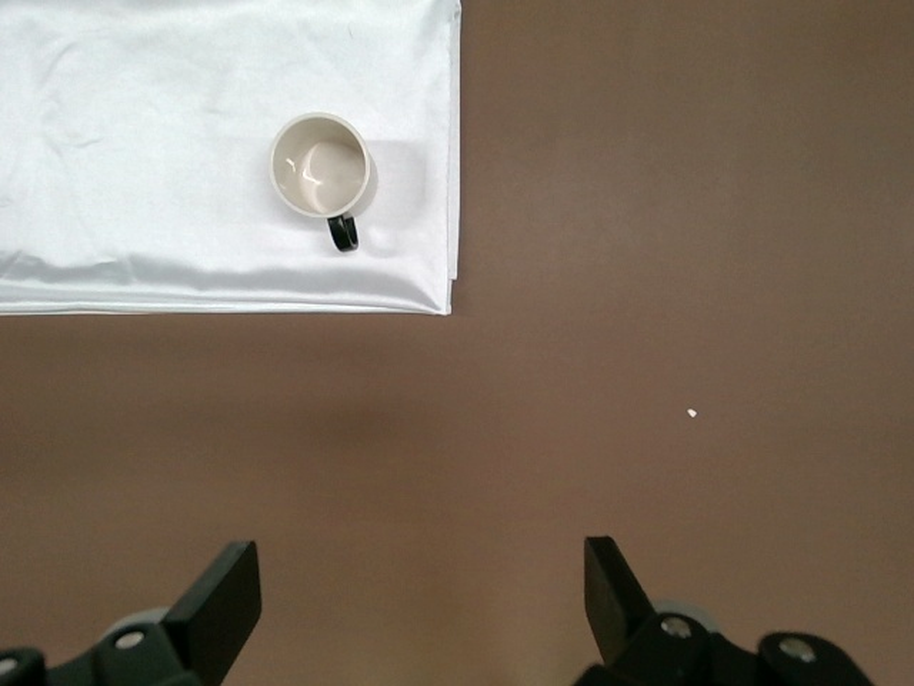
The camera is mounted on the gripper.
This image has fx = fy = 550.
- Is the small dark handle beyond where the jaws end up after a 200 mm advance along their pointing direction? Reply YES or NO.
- YES.
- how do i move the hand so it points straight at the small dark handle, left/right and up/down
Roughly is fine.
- 102 mm left / 125 mm up.
